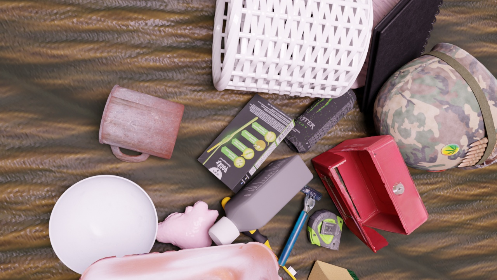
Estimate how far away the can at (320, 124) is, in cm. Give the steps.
Opposite edges: (289, 147), (350, 89)
Real size ≈ 14.4 cm
Apparent size = √((350 − 289)² + (147 − 89)²) = 84 px
Focal length ≈ 360 px
Distance = focal length × real size ÷ apparent size = 360 × 14.4 ÷ 84 = 61.7 cm
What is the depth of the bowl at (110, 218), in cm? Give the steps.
Opposite edges: (49, 223), (158, 223)
Real size ≈ 16.4 cm
Apparent size = 158 − 49 = 109 px
Distance = focal length × real size ÷ apparent size = 360 × 16.4 ÷ 109 = 54.2 cm
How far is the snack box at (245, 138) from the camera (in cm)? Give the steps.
Opposite edges: (278, 108), (216, 177)
Real size ≈ 15.0 cm
Apparent size = √((278 − 216)² + (177 − 108)²) = 93 px
Distance = focal length × real size ÷ apparent size = 360 × 15.0 ÷ 93 = 58.1 cm
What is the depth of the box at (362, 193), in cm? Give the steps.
Opposite edges: (352, 138), (404, 234)
Real size ≈ 18.0 cm
Apparent size = √((404 − 352)² + (234 − 138)²) = 109 px
Distance = focal length × real size ÷ apparent size = 360 × 18.0 ÷ 109 = 59.4 cm
